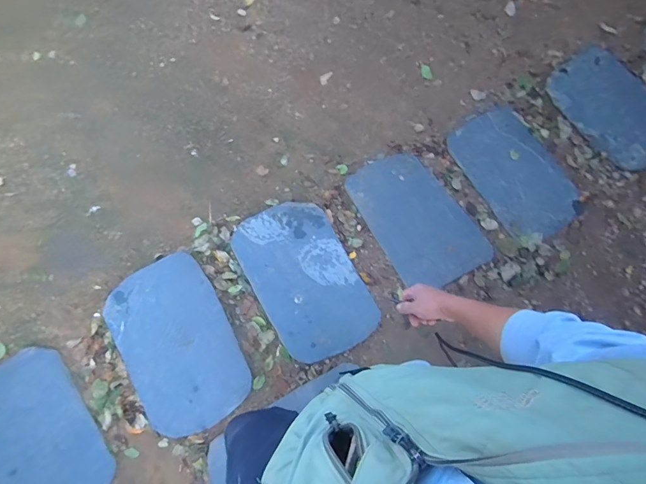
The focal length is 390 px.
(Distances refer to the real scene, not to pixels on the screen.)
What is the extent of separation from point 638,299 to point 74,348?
2.290 meters

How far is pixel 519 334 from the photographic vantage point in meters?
0.480

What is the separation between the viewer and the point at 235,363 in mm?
1469

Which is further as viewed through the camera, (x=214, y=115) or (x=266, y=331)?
(x=214, y=115)

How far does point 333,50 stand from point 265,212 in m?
0.952

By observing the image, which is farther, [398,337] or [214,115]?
[214,115]

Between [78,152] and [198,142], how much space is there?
54.9 centimetres

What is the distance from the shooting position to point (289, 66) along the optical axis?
1909mm

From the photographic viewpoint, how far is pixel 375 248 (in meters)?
1.628

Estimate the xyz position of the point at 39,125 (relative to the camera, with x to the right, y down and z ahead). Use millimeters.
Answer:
(-1323, -547, 1793)

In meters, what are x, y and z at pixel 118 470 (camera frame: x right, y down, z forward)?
(-0.735, 0.821, 1.380)

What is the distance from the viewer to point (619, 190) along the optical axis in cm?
174.3

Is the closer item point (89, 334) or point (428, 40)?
point (89, 334)

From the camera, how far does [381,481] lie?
262mm

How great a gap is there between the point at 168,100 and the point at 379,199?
109.8cm

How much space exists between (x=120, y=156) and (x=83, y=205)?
0.268 metres

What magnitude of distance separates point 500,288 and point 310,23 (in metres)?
1.607

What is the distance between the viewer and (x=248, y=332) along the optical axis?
1505 mm

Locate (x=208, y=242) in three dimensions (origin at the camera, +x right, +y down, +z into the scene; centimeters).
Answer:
(-48.2, 0.4, 161.5)

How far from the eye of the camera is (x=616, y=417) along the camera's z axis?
0.235m

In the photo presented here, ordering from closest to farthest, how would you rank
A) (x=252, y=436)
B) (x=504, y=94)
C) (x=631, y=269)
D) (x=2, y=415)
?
(x=252, y=436) → (x=2, y=415) → (x=631, y=269) → (x=504, y=94)

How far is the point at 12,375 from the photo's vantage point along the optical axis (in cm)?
145.2

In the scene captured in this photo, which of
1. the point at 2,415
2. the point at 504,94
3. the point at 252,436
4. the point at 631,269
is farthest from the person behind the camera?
the point at 504,94
